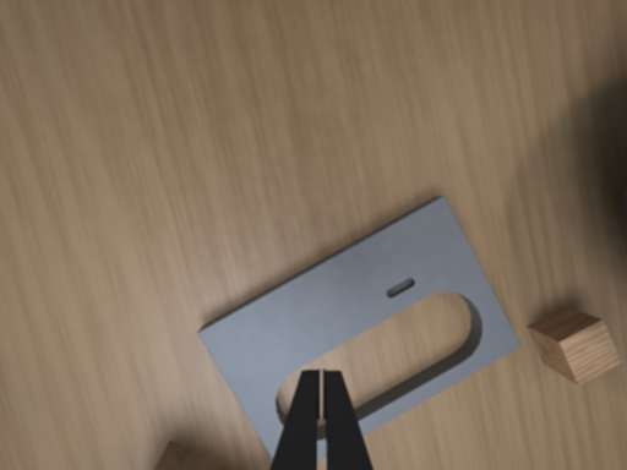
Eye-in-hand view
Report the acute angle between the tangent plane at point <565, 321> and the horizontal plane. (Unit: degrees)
90
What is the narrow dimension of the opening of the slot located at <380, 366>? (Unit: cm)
4.5
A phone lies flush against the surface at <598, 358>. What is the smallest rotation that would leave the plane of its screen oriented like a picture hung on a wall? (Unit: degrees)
90
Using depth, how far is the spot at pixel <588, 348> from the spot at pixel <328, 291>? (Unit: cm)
14.8
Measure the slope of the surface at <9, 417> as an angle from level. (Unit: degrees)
0
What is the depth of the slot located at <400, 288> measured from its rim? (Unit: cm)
0.6
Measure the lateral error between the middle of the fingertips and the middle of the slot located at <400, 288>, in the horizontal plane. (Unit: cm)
5.5
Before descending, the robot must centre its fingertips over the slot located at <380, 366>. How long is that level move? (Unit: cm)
4.6
